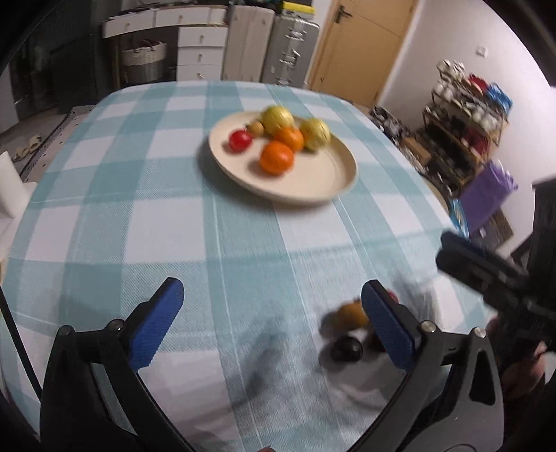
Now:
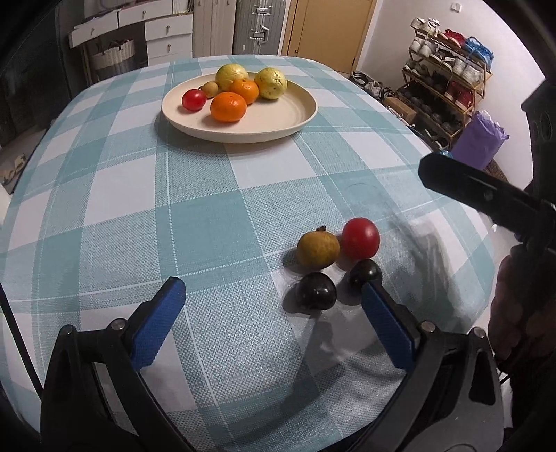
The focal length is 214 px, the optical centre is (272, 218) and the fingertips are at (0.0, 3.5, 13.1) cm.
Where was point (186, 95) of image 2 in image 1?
[234, 135]
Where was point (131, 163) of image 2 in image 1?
[175, 201]
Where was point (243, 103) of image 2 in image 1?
[291, 157]
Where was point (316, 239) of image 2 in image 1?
[355, 310]
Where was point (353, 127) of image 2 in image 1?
[384, 189]
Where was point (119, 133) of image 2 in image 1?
[158, 159]
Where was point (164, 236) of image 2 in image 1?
[217, 292]
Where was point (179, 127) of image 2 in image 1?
[227, 173]
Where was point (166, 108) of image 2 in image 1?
[213, 145]
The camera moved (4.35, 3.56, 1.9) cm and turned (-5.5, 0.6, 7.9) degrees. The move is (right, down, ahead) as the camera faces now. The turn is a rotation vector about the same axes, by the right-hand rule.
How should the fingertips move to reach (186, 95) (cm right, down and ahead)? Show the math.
Same point in image 1: (234, 135)
Lens distortion: too large to triangulate
Depth ≈ 22.5 cm
Right of the camera ≈ -11.0 cm
Down from the camera ≈ -15.8 cm
From the fingertips = (right, down, depth) − fingertips = (-11.0, -15.8, 22.5) − (0.0, 3.5, 13.1) = (-11.0, -19.3, 9.4) cm
Would closing now pinch that exact spot? no
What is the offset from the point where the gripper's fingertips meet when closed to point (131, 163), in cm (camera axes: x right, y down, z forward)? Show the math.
Same point in image 1: (175, 201)
Lens distortion: too large to triangulate
Depth ≈ 18.6 cm
Right of the camera ≈ -15.0 cm
Down from the camera ≈ -5.9 cm
From the fingertips = (right, down, depth) − fingertips = (-15.0, -5.9, 18.6) − (0.0, 3.5, 13.1) = (-15.0, -9.4, 5.5) cm
Would closing now pinch that exact spot? no
